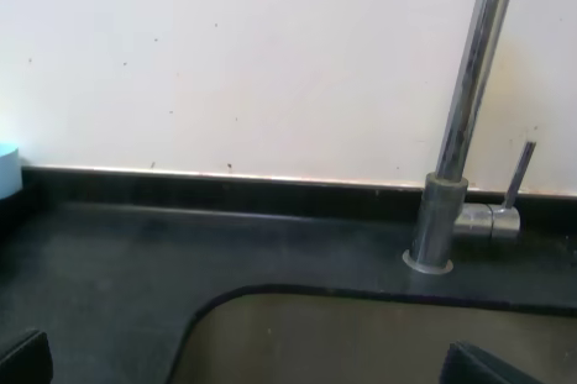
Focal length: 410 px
Prompt: To tow the faucet toward the nearer side edge of the picture, do you pull it right?
[a] yes [b] no
Response: a

Prompt: Is it false that the faucet sits left of the photo's centre?
[a] no [b] yes
Response: b

